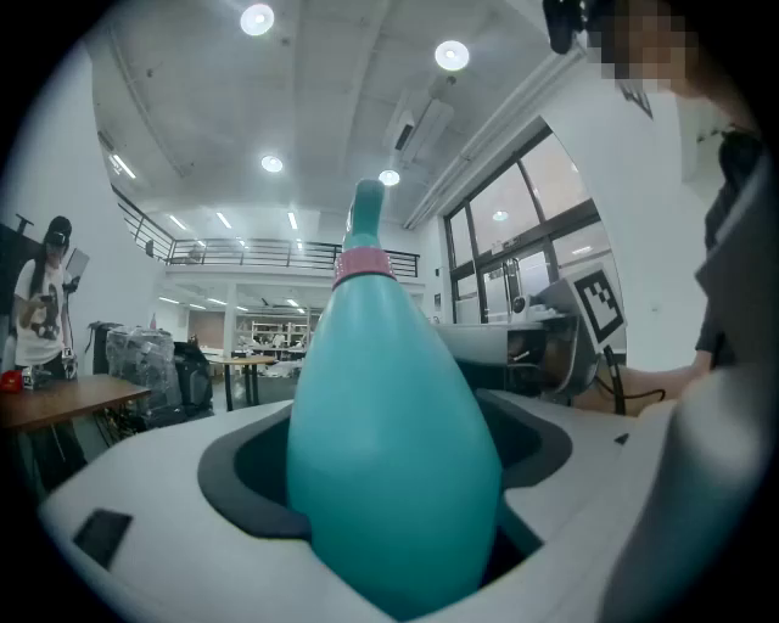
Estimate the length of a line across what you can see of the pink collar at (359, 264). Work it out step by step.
Physical span ≈ 2.9 cm
Opposite edges: (336, 268), (389, 260)
Span in pixels = √((389 - 336)² + (268 - 260)²) = 54 px
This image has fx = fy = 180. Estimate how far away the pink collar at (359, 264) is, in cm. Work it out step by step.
Depth = focal length × physical span / span in pixels = 180 × 2.9 / 54 = 9.7 cm
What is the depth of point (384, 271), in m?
0.095
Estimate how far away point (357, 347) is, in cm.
6.2
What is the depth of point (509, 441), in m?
0.060
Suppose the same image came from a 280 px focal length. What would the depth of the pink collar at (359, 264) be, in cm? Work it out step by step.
Depth = focal length × physical span / span in pixels = 280 × 2.9 / 54 = 15.0 cm
